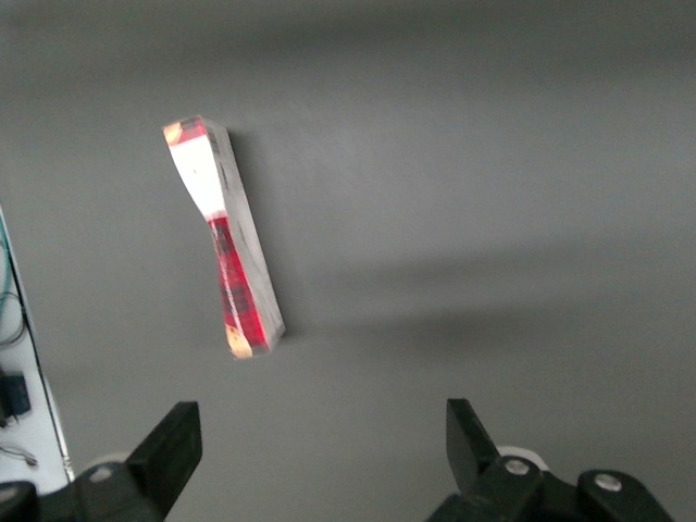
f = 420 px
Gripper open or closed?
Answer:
It's open, with a wide gap between the two fingers.
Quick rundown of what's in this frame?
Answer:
A narrow box with red plaid and white printing sits on a plain grey surface, with two black gripper fingers at the bottom and a white area with cables at the left edge.
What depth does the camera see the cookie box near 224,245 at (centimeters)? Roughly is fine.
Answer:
41
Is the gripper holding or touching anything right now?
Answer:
No, nothing is between the black fingers and they aren't touching anything visible.
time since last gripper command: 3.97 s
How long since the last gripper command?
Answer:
3.97 s
